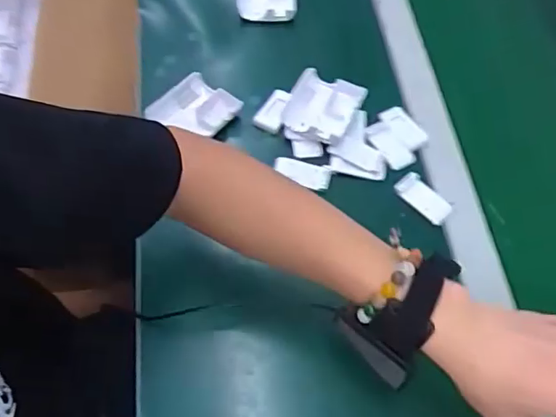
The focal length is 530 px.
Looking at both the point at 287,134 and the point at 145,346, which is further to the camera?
the point at 287,134

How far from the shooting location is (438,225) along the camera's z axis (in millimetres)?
516

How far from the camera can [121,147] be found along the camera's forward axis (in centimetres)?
33.9

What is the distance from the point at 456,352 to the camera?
0.340 m

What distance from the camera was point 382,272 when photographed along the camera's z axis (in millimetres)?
350

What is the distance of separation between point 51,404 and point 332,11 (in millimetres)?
573

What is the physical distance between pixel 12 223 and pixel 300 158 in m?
0.292

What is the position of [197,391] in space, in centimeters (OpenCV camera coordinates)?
(-6.7, 15.2, 43.6)

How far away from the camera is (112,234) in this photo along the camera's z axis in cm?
37.6

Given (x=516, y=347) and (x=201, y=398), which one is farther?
(x=201, y=398)

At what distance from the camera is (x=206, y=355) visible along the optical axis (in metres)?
0.445

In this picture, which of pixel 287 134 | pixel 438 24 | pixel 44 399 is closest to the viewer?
pixel 44 399

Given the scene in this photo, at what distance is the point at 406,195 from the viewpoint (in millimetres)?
529

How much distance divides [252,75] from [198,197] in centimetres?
50.1

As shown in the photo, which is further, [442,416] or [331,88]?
[331,88]

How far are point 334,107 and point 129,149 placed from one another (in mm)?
280

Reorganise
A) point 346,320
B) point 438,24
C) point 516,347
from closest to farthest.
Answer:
point 516,347 < point 346,320 < point 438,24

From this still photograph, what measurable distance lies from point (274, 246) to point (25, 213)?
0.165m

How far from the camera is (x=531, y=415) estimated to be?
13.66 inches

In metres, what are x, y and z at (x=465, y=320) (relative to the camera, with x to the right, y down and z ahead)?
(0.124, 0.073, 0.346)

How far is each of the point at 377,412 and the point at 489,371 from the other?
122 mm

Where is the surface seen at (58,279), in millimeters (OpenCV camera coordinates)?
(-174, 56, 417)

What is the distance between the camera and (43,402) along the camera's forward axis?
43.8 cm
